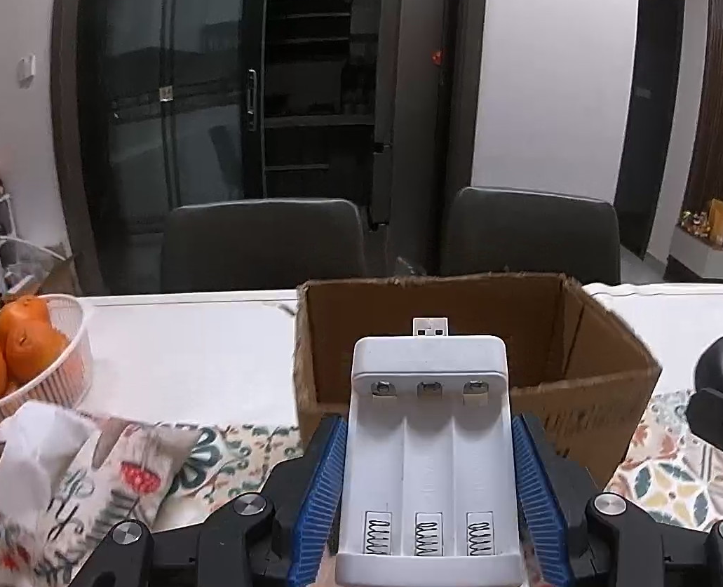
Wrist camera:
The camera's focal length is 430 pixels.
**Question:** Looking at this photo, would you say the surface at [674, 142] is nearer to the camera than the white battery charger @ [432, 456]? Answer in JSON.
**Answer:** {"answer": false}

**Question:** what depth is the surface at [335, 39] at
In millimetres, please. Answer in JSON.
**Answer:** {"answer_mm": 2849}

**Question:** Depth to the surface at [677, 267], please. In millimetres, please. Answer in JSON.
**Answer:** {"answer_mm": 2216}

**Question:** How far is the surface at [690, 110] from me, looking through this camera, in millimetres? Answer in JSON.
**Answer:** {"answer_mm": 1965}

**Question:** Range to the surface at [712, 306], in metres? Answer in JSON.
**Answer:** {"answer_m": 0.588}

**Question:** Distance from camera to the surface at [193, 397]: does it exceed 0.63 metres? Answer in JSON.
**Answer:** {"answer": false}

